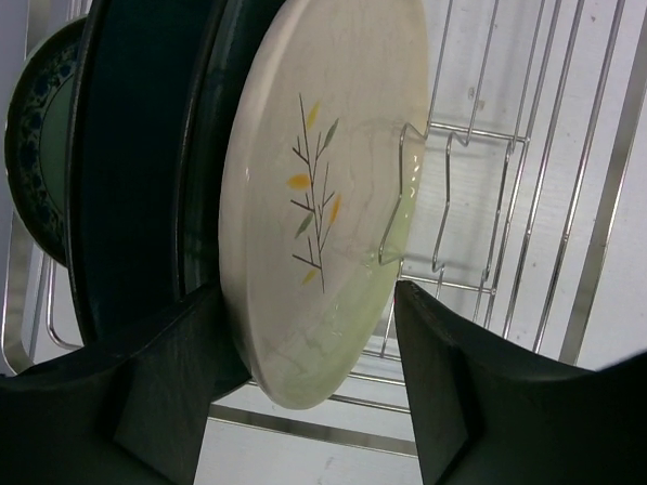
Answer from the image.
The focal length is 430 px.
From the camera, how far is the cream plate at (324,171)?
1) 163 millimeters
2) 344 millimeters
3) 725 millimeters
1) 163 millimeters
How far away from the viewer does the dark teal plate at (141,160) sit?
1) 302 millimeters
2) 462 millimeters
3) 129 millimeters
4) 197 millimeters
3) 129 millimeters
Say the depth of the spot at pixel (235,364).
1) 154 millimeters
2) 49 millimeters
3) 105 millimeters
4) 72 millimeters
1) 154 millimeters
Give me the depth of the spot at pixel (112,303).
1) 60 millimeters
2) 92 millimeters
3) 141 millimeters
4) 216 millimeters
3) 141 millimeters
How do the spot at pixel (611,213) and the blue-green patterned plate at (37,151) compare, which is closer to the camera?
1) the blue-green patterned plate at (37,151)
2) the spot at pixel (611,213)
1) the blue-green patterned plate at (37,151)
What depth would a depth sensor at the camera report for the spot at pixel (102,136)?
1) 131 millimeters
2) 88 millimeters
3) 59 millimeters
4) 39 millimeters
1) 131 millimeters
distance camera the spot at pixel (635,329)
1) 68 millimeters
2) 319 millimeters
3) 148 millimeters
2) 319 millimeters
In this image, which is closer: the spot at pixel (251,432) or the spot at pixel (189,327)?
1) the spot at pixel (189,327)
2) the spot at pixel (251,432)
1) the spot at pixel (189,327)
